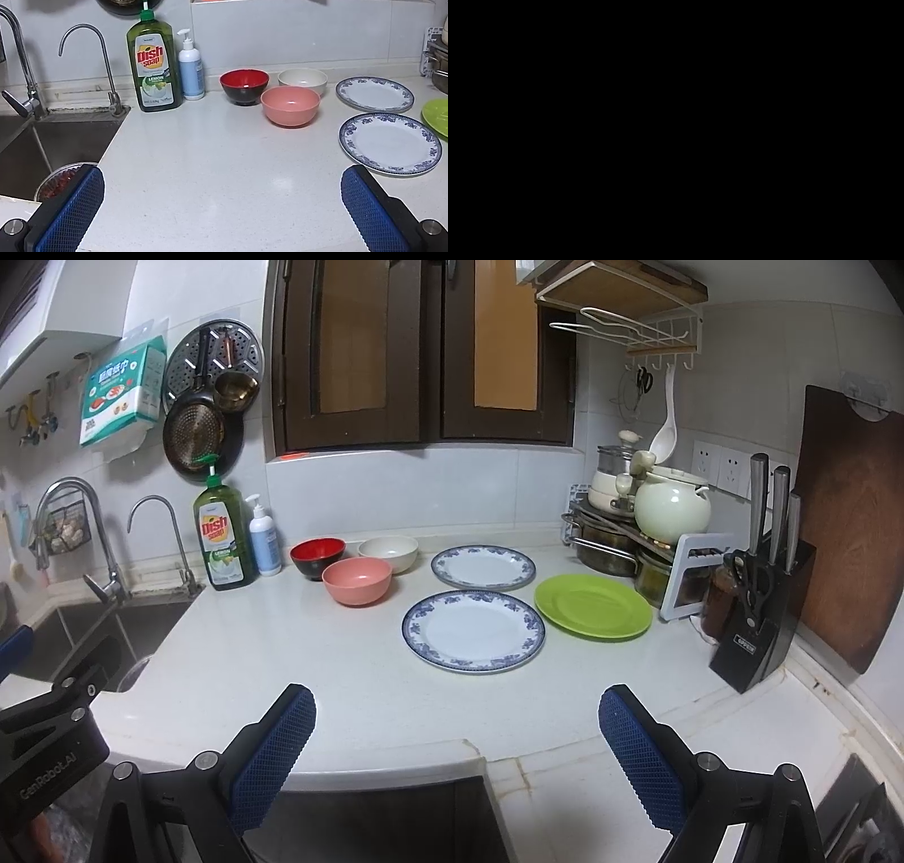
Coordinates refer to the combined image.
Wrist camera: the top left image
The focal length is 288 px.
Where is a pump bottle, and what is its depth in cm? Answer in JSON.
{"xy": [189, 71], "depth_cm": 71.3}
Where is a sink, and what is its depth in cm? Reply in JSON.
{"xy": [7, 146], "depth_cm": 59.3}
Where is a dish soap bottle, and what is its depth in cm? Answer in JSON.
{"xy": [154, 66], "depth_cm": 65.7}
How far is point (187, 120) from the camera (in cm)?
64.9
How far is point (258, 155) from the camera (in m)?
0.50
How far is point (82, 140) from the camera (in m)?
0.73
